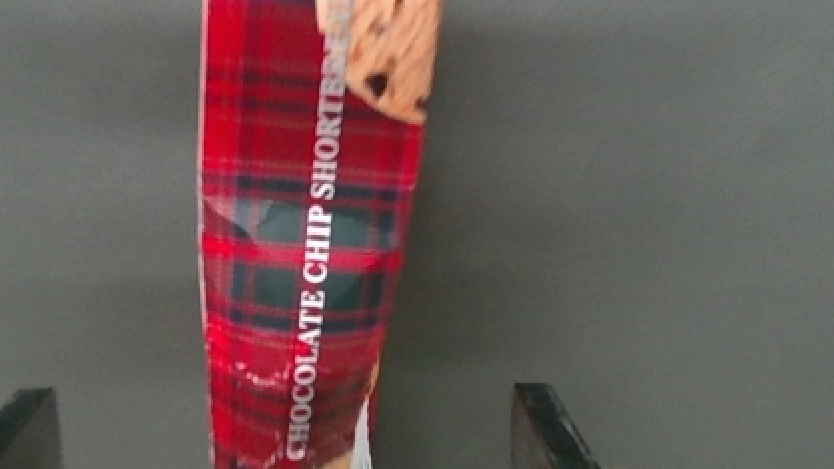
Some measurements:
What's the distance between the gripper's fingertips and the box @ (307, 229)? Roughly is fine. 35 mm
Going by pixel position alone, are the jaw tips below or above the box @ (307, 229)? below
